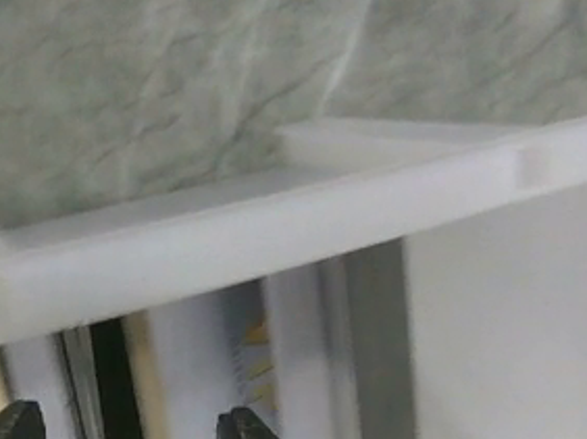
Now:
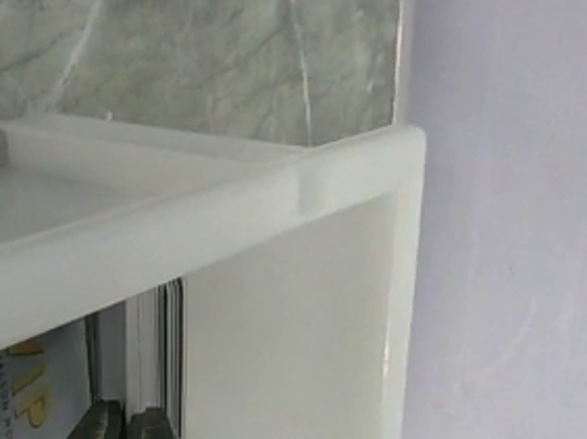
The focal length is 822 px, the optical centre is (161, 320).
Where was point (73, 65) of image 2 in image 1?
[333, 89]
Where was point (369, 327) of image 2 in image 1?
out of view
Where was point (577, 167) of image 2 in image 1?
out of view
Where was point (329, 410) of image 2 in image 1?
out of view
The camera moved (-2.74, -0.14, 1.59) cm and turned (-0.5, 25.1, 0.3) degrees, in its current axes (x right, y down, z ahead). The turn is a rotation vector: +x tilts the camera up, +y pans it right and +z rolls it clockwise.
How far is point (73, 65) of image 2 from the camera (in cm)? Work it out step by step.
Same point in image 1: (333, 89)
Lens distortion: small
Without the rotation = (333, 89) rotated by (0.5, -25.1, -0.3) degrees = (-34, 80)
Parallax in x = -34 - 73 = -107 px
Pixels from centre = -34 - 161 = -195 px
Depth = (focal length · move right - pixels from centre · move ahead) / parallax = (822 · (-2.74) - (-195) · 1.59) / (-107) = (-2252.28 - (-310.05)) / (-107) = -1942.23 / (-107) = 18.2 cm
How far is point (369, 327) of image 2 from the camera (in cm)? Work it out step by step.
Same point in image 1: out of view, so can't triangulate
Depth ≈ 16.3 cm
